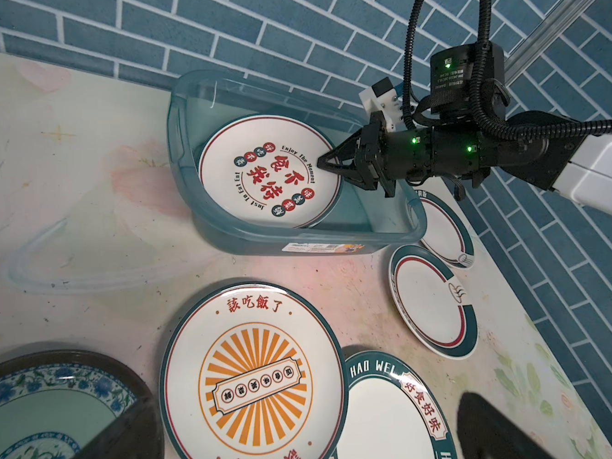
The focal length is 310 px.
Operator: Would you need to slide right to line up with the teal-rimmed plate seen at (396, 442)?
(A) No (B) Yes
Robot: B
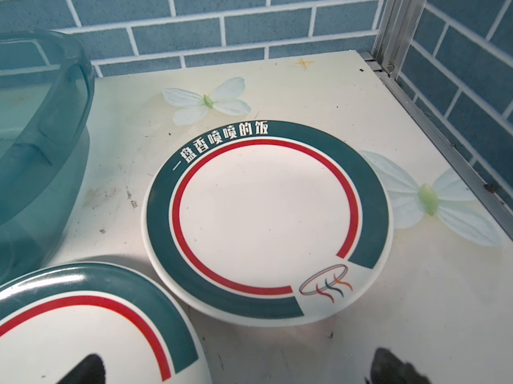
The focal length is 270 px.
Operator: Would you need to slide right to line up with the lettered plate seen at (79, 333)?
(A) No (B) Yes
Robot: A
